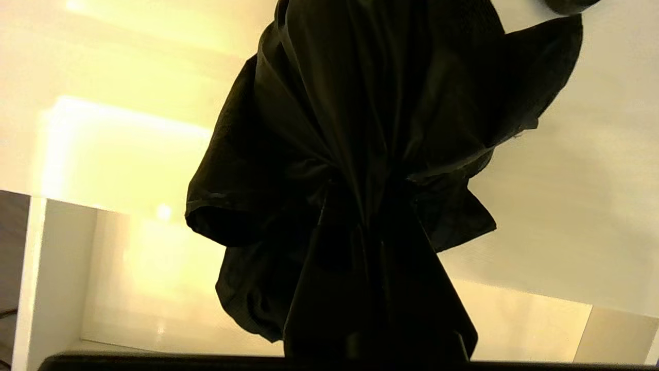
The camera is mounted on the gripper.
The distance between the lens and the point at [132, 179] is 187 millimetres.
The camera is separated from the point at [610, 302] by 227 millimetres.
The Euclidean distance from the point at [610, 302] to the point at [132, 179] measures 321 millimetres.
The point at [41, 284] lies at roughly 267 millimetres from the camera.
